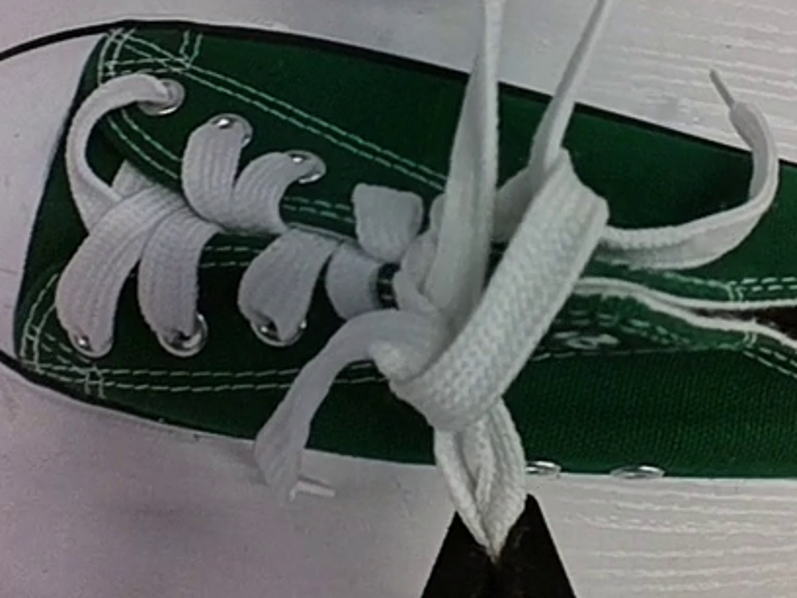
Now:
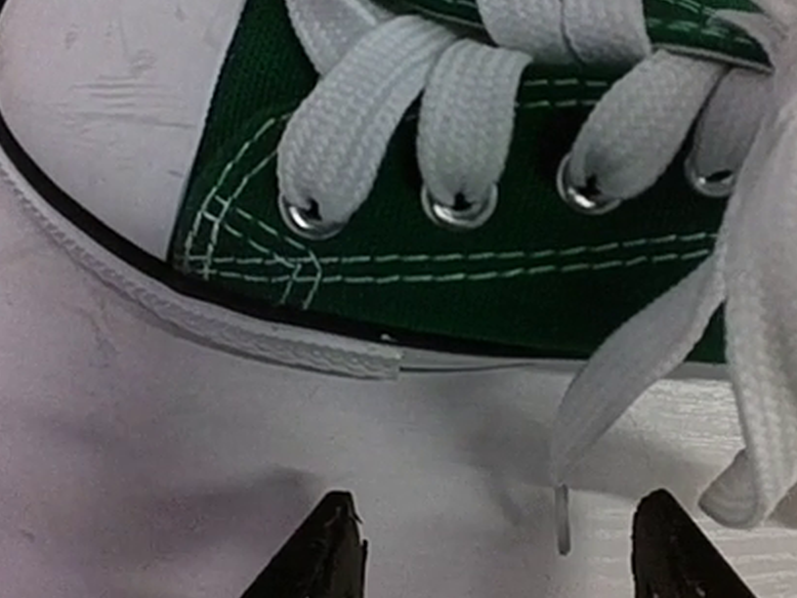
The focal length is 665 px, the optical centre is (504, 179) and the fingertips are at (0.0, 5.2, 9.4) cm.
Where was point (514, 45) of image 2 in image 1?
[209, 218]
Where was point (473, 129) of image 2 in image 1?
[170, 291]
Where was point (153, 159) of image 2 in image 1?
out of view
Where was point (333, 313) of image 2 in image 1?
[119, 403]
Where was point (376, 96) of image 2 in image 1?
[108, 264]
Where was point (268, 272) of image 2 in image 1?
[72, 376]
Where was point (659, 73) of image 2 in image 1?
[285, 250]
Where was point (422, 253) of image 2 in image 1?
[163, 369]
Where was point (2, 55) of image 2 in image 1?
out of view
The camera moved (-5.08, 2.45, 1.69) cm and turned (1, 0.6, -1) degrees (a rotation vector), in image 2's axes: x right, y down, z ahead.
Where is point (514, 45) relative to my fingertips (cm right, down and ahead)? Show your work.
Match in image 1: (209, 218)
Lens distortion: too large to triangulate
Depth ≈ 8.3 cm
Right of the camera = (x - centre x) × depth / focal length = (514 - 504) × 8.3 / 665 = 0.1 cm
Down from the camera = (y - centre y) × depth / focal length = (45 - 179) × 8.3 / 665 = -1.7 cm
From the fingertips = (right, down, depth) - fingertips = (0.1, -1.7, 8.3) - (0.0, 5.2, 9.4) = (0.1, -6.9, -1.1) cm
Between the fingers? no
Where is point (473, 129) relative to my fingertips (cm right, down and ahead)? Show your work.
Match in image 1: (170, 291)
Lens distortion: too large to triangulate
Depth ≈ 7.8 cm
Right of the camera = (x - centre x) × depth / focal length = (473 - 504) × 7.8 / 665 = -0.4 cm
Down from the camera = (y - centre y) × depth / focal length = (129 - 179) × 7.8 / 665 = -0.6 cm
From the fingertips = (right, down, depth) - fingertips = (-0.4, -0.6, 7.8) - (0.0, 5.2, 9.4) = (-0.4, -5.8, -1.6) cm
Between the fingers? no
